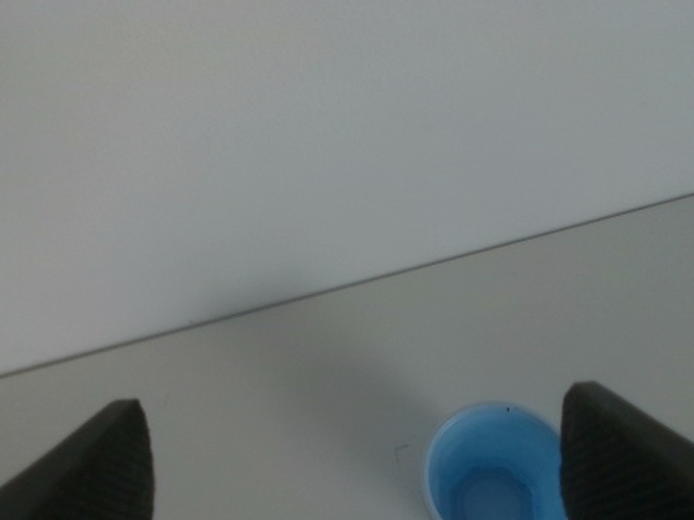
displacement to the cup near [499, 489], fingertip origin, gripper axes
Measured from the fingertips in the gripper frame, the cup near [499, 489] lies 7.8 centimetres right, 16.4 centimetres down and 18.1 centimetres forward.
